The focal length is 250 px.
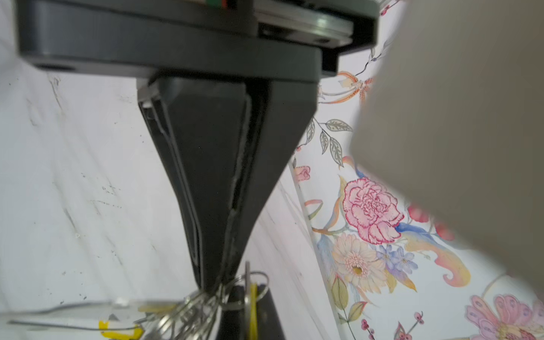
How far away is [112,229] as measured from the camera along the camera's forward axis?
375 mm

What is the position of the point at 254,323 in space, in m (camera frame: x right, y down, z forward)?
(-0.005, 0.040, 0.075)

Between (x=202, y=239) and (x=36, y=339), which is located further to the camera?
(x=36, y=339)

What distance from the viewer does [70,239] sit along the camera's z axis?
13.10 inches

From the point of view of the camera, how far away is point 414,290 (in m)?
0.587

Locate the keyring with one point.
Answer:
[174,332]

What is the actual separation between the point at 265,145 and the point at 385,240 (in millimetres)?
635

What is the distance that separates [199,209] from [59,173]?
40.7cm

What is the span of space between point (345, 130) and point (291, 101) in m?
0.694

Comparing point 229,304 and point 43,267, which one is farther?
point 43,267

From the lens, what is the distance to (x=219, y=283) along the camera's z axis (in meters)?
0.096

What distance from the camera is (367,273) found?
653 mm

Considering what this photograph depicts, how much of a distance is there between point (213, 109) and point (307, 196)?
0.746 metres

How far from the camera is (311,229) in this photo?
0.755m

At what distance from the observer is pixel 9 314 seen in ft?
0.882

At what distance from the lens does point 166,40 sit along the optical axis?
0.053 metres

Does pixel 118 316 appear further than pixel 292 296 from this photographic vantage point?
No

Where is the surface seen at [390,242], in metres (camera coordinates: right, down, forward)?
(0.267, 0.151, 0.626)
